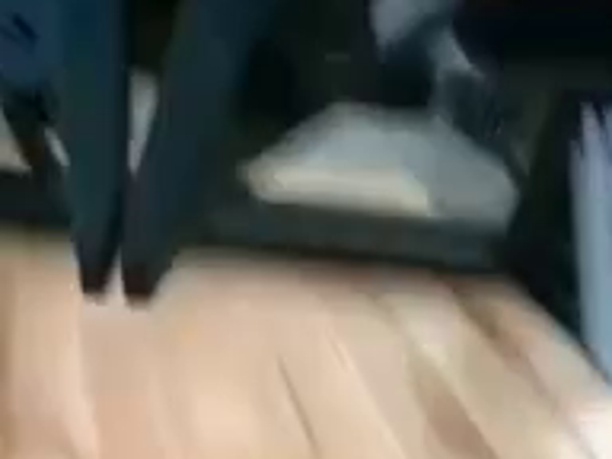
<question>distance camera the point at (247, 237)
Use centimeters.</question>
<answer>~60.3 cm.</answer>
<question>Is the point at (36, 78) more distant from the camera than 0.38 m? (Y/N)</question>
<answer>N.</answer>
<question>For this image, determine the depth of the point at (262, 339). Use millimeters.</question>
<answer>~519 mm.</answer>
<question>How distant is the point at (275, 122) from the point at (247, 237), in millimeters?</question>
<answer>~420 mm.</answer>
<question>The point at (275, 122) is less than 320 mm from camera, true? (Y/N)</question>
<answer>Y.</answer>
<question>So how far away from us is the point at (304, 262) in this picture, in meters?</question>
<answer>~0.617 m.</answer>
